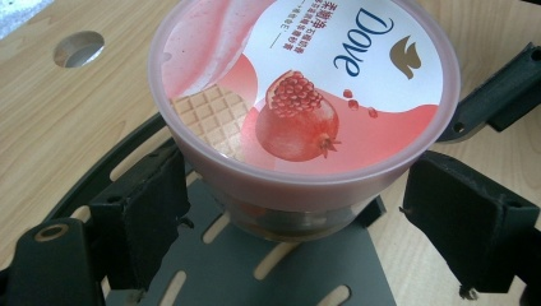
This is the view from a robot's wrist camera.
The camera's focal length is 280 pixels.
Tell me which of the spot at pixel (93, 190) and the spot at pixel (365, 193) is more distant from the lens. Reply in plain English.
Answer:
I think the spot at pixel (93, 190).
Tell me which of the spot at pixel (130, 211) and the spot at pixel (462, 82) is more distant from the lens. Reply in plain English.
Answer:
I think the spot at pixel (462, 82).
In this picture, how far from the camera is the spot at pixel (371, 79)? Answer in inches. Reply in plain English.
Answer:
That's 2.9 inches.
distance camera the spot at pixel (440, 174)
Answer in inches. Reply in plain English.
Answer:
Approximately 2.9 inches.
Distance of the spot at pixel (36, 239) from the lens? Answer in inches. Reply in plain English.
Answer:
I'd say 2.3 inches.
What's the spatial distance between the spot at pixel (371, 79) and the spot at pixel (365, 193)? Answer in inches. Reply in plain English.
Answer:
Estimated: 1.2 inches.
